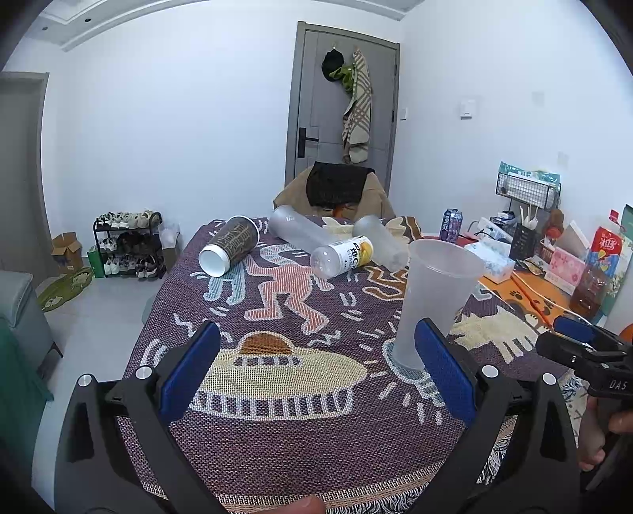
The distance between the lens and the spot at pixel [180, 174] is 160.5 centimeters.
Measured from the camera, the spot at pixel [461, 365] is 7.1 centimeters away.
Comparing the spot at pixel [440, 163] and the spot at pixel [305, 364], the smaller distance from the camera belongs to the spot at pixel [305, 364].
With the spot at pixel [362, 235] set to zero depth, the spot at pixel [369, 213] sits at 50.6 centimeters.
The spot at pixel [461, 365] and the spot at pixel [369, 213] are 104.5 centimeters apart.
The distance from the camera to the spot at pixel [410, 55] comes out to 137.7 centimeters.
Measured point to point, the spot at pixel [180, 174] and the spot at pixel [305, 364] are 184.6 centimeters apart.
